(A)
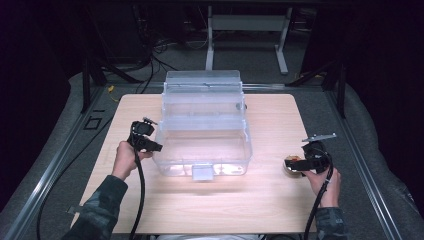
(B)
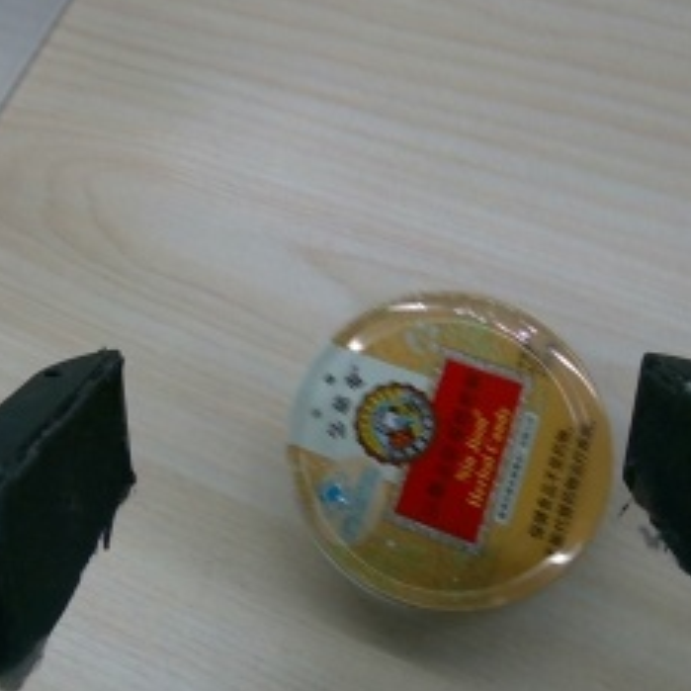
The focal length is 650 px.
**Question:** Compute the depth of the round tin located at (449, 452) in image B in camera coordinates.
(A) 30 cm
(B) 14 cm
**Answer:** B

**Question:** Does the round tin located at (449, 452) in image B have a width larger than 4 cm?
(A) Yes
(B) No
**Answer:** A

